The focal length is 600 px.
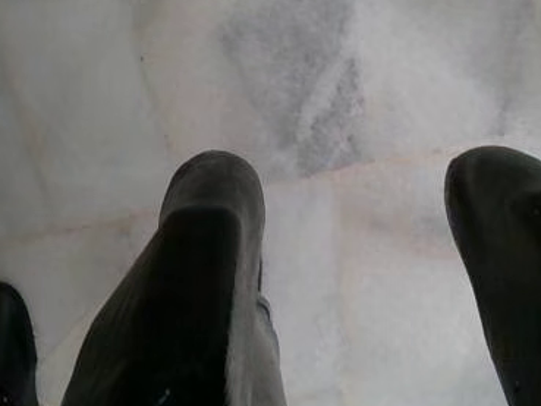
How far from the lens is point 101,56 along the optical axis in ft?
2.090

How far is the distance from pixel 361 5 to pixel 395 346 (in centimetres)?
37.3

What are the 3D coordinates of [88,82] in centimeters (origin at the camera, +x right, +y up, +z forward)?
(-19.9, 13.2, 63.9)

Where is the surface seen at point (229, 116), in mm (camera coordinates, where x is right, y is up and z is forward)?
(-44, 95, 639)

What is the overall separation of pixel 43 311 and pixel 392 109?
1.453 ft

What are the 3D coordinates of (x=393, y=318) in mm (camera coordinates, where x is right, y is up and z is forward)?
(134, -125, 651)

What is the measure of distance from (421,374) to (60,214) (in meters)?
0.430

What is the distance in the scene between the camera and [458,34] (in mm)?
627

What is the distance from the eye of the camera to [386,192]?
25.22 inches

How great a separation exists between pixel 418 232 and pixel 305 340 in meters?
0.170

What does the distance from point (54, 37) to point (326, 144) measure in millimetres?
321

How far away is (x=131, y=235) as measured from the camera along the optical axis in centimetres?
65.2

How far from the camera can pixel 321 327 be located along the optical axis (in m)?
0.656

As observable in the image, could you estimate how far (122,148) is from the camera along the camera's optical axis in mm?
644

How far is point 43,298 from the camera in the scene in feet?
2.166

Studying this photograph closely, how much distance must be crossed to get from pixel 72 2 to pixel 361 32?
320 mm

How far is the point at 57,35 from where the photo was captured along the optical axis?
25.05 inches

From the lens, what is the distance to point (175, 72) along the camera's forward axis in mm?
636
